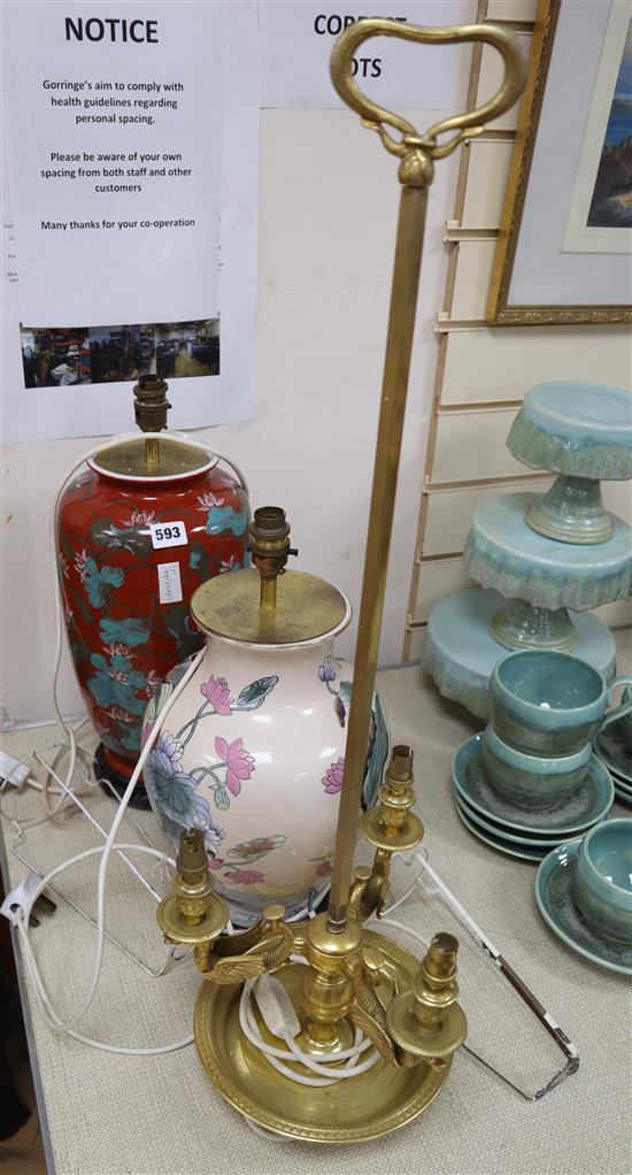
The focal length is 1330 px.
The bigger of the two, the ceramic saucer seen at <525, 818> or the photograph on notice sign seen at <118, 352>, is the photograph on notice sign.
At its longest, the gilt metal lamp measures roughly 78cm.
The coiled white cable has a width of 10cm.
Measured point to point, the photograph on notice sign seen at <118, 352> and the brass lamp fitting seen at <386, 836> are 51cm apart.
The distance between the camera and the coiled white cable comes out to 97cm.
